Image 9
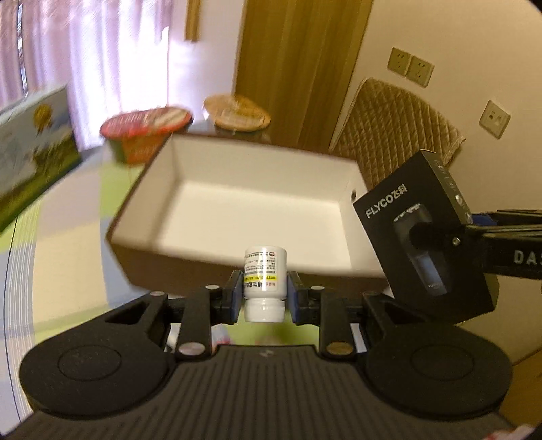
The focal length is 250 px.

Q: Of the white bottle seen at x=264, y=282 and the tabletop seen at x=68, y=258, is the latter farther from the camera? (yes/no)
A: Yes.
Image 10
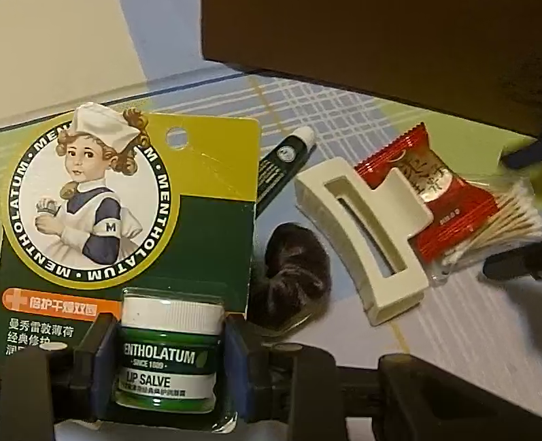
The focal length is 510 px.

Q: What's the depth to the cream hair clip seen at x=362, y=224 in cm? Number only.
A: 25.9
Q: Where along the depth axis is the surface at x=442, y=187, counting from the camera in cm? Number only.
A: 25.0
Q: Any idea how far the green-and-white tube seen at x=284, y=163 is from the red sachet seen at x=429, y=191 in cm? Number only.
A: 8.2
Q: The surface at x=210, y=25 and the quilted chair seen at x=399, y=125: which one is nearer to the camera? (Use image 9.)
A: surface at x=210, y=25
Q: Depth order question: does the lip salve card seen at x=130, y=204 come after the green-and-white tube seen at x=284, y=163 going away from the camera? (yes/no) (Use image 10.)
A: No.
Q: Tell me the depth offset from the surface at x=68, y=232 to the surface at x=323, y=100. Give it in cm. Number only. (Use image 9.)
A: 56.4
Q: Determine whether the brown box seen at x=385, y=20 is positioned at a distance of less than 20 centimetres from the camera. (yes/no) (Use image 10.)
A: No.
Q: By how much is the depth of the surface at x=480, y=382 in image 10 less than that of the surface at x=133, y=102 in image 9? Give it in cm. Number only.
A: 91.8
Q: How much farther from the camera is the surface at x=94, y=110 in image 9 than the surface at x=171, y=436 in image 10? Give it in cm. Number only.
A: 82.8
